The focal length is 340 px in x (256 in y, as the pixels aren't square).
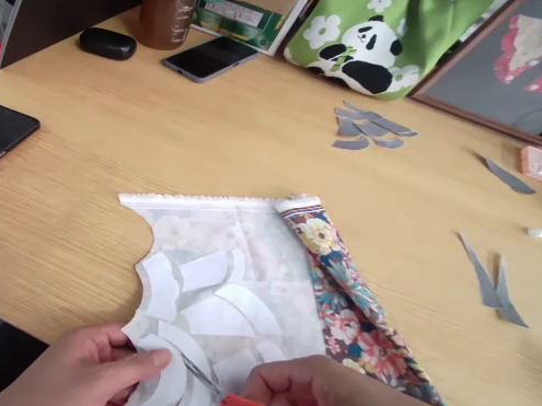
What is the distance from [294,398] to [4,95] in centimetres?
46.6

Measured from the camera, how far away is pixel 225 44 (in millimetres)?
597

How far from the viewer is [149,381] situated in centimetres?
23.0

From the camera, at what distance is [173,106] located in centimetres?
42.3

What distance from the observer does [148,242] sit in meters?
0.308

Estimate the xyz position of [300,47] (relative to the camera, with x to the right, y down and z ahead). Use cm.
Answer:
(4.3, -31.7, 54.5)

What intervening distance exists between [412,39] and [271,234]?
1.522 ft

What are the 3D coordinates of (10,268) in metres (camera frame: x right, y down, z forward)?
(-0.212, 0.075, 0.241)

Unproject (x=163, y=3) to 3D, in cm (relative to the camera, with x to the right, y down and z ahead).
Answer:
(-14.1, -37.0, 43.1)

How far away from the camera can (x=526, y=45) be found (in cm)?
61.0

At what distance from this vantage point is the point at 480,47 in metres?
0.605

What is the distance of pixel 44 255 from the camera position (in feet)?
0.848

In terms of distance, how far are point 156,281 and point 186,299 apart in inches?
1.22

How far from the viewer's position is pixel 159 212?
0.329 meters

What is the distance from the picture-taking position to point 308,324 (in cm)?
33.2

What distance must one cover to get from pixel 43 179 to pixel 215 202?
18.1cm
